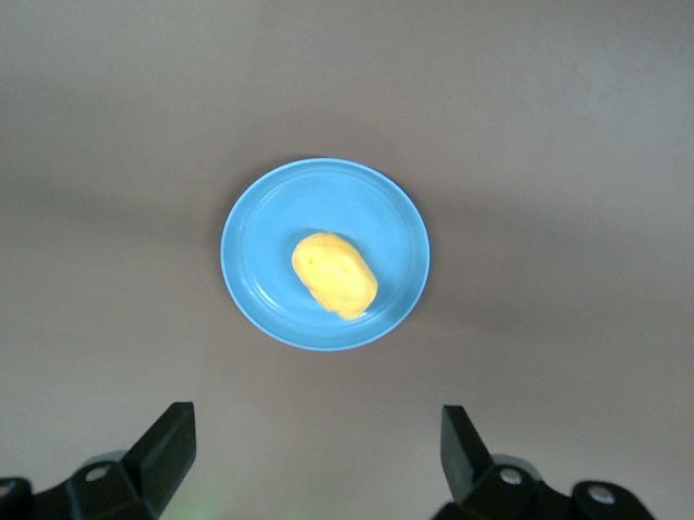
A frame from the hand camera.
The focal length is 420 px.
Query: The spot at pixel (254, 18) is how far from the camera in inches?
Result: 13.4 inches
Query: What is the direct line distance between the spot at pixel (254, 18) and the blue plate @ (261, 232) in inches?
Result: 7.1 inches
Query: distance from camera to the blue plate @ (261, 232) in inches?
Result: 15.8 inches
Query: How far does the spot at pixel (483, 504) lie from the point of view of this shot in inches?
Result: 3.7 inches
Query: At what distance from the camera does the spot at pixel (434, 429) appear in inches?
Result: 19.9 inches
